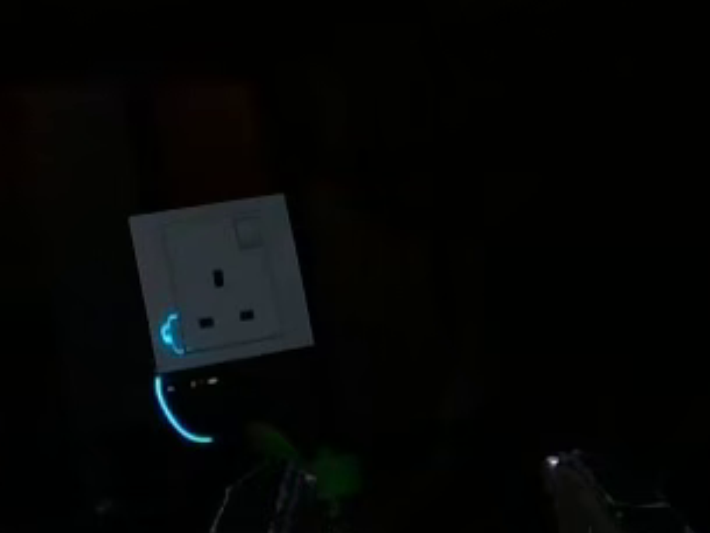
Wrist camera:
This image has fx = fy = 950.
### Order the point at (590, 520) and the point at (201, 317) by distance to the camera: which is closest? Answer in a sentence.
Between the point at (590, 520) and the point at (201, 317), the one more in the foreground is the point at (590, 520).

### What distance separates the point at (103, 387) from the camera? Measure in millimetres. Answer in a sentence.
The distance between the lens and the point at (103, 387) is 483 mm.

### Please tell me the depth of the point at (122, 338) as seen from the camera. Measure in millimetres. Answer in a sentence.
In camera coordinates, the point at (122, 338) has a depth of 489 mm.

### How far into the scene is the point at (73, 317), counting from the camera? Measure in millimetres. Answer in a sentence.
Measured from the camera, the point at (73, 317) is 488 mm away.

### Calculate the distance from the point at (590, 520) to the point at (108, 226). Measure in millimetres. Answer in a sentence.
As the crow flies, the point at (590, 520) to the point at (108, 226) is 437 mm.

